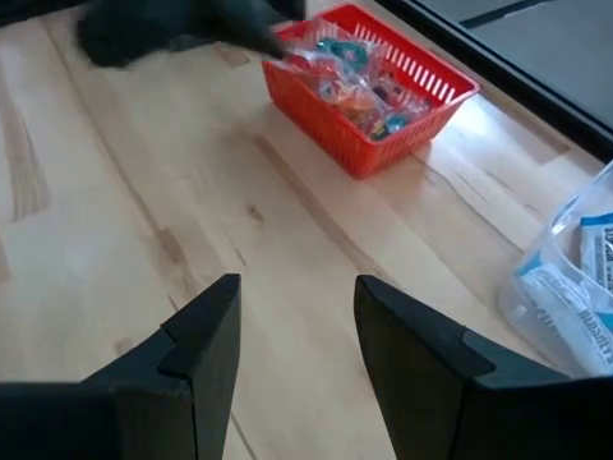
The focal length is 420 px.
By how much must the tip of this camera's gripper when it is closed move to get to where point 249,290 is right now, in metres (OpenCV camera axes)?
(-0.039, 0.023, 0.169)

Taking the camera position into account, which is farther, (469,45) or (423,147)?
(469,45)

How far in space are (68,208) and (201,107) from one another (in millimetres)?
147

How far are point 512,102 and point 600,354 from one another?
0.246 m

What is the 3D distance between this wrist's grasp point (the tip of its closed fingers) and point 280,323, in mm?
164

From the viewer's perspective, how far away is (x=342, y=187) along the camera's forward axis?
33.4 centimetres

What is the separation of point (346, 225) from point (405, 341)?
0.767ft

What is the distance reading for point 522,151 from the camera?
370 millimetres

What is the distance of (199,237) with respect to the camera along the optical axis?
299 millimetres

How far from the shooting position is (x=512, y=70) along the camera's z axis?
1.321 ft

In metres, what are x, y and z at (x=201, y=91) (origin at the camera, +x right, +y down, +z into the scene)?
(-0.100, -0.132, 0.388)

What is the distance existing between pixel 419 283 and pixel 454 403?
232 millimetres

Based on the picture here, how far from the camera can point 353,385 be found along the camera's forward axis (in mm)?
250

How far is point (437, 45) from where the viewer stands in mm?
451

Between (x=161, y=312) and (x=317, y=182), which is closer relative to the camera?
(x=161, y=312)

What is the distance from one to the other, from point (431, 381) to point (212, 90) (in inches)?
14.64

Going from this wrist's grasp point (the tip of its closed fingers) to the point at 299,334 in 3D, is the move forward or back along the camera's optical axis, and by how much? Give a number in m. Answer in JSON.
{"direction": "forward", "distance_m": 0.155}

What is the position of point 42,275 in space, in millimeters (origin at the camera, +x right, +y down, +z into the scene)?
(-182, 31, 272)

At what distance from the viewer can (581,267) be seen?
0.291m

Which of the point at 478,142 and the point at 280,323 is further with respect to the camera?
the point at 478,142

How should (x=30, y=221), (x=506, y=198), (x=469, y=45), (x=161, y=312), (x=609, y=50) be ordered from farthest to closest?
(x=609, y=50) > (x=469, y=45) > (x=506, y=198) > (x=30, y=221) > (x=161, y=312)

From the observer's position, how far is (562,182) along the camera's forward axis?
1.158 ft

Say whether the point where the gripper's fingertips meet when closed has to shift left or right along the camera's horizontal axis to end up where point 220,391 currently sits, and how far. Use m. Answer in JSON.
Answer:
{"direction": "left", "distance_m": 0.017}

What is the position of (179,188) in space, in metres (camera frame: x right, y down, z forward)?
(-0.100, -0.033, 0.322)

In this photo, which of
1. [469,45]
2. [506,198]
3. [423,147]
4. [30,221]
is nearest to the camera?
[30,221]

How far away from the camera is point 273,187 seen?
1.080 feet

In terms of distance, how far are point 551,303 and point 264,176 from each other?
0.212 metres
